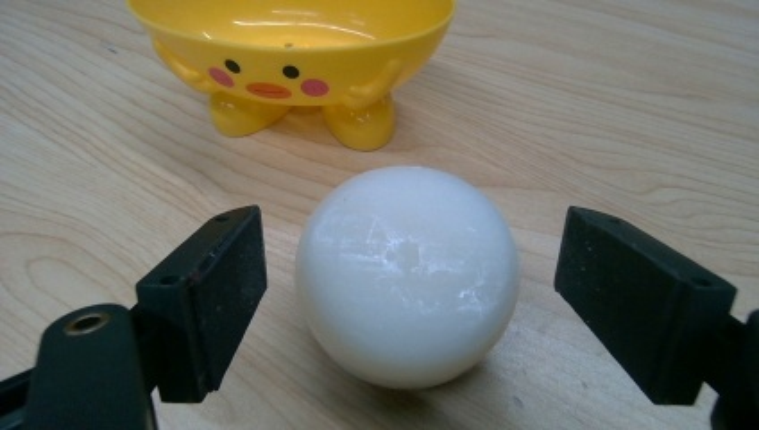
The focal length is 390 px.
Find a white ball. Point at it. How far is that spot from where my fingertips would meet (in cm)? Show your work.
Where the fingertips would meet: at (409, 237), depth ≈ 11.2 cm
White ball: at (407, 273), depth ≈ 10.2 cm
Forward = object depth - fingertip depth = 10.2 - 11.2 = -1.0 cm
Right of the fingertips ≈ -0.1 cm
Down from the fingertips ≈ 0.9 cm
Distance = sqrt(forward^2 + right^2 + down^2) = sqrt((-1.0)^2 + (-0.1)^2 + 0.9^2) = 1.3 cm
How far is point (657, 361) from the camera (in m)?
0.069
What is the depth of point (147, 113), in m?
0.192
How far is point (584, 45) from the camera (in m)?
0.221
